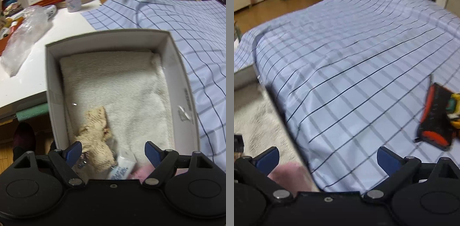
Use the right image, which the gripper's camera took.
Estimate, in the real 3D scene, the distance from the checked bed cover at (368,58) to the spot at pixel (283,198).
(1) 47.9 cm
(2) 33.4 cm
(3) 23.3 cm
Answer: 2
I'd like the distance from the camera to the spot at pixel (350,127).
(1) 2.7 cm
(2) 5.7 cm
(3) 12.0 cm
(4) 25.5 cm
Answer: 4
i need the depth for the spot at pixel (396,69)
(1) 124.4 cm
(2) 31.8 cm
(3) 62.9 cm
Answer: 2
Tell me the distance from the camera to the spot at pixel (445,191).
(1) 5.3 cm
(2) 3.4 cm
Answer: 1
